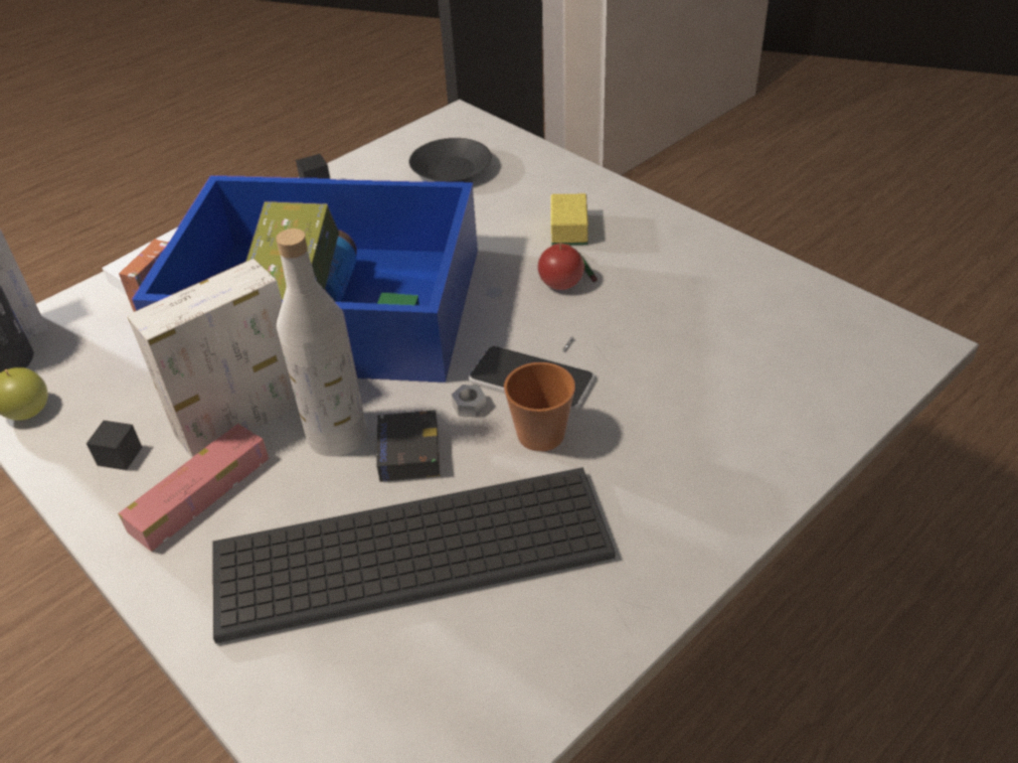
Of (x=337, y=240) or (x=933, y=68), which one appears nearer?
(x=337, y=240)

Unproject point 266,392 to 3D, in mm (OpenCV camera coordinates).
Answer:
(-304, 14, 1236)

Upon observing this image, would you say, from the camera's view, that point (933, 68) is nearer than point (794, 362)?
No

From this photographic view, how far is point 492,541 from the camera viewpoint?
109.1 cm

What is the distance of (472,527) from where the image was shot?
3.620ft

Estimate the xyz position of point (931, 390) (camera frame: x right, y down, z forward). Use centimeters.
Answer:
(53.8, 1.2, 125.4)

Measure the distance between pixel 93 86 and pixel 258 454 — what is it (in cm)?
282.7

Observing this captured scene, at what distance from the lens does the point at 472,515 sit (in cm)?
112.0

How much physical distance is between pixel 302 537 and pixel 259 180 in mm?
615

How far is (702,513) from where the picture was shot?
1125 millimetres

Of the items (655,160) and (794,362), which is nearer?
(794,362)

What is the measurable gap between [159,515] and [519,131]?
99.1 centimetres

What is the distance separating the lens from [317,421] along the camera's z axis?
1174mm

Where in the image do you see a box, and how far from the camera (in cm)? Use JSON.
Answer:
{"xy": [217, 355], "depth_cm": 115.5}

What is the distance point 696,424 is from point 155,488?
653mm

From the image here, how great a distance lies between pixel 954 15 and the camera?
3.199 m

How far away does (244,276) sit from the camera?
116.0 cm

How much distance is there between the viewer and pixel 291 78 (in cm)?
348.1
